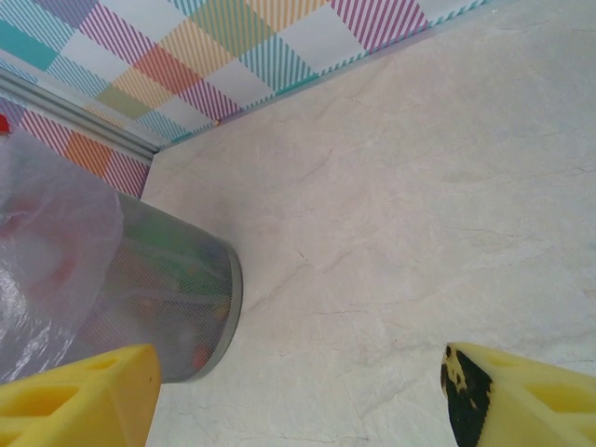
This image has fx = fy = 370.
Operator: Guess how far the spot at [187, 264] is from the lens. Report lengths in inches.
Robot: 16.8in
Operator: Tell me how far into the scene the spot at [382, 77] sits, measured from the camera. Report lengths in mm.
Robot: 445mm
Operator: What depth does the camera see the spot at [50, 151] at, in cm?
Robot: 32.8cm
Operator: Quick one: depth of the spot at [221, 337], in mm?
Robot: 458mm
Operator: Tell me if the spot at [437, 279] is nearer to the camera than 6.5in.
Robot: no
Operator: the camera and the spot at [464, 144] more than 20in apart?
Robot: no
